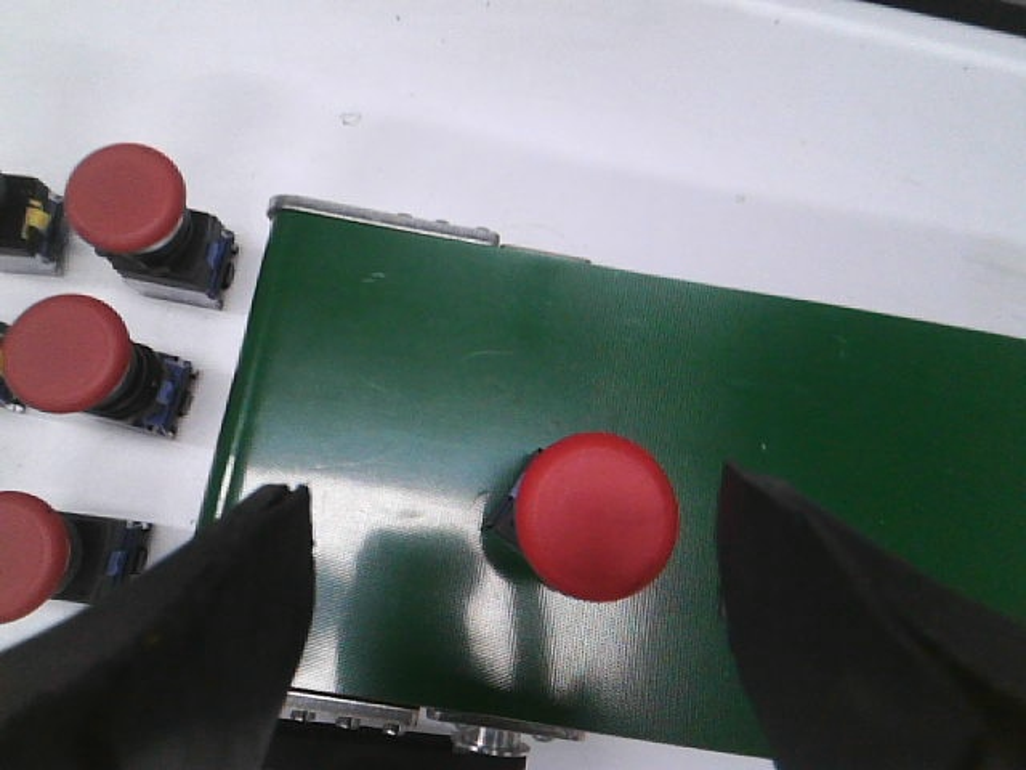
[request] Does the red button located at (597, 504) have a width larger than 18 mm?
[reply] yes
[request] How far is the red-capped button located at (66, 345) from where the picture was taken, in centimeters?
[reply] The camera is 24.4 cm from the red-capped button located at (66, 345).
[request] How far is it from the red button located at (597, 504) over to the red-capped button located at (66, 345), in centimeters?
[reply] roughly 18.3 cm
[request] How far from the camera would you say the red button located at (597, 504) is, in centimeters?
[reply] It's about 14.9 cm away.
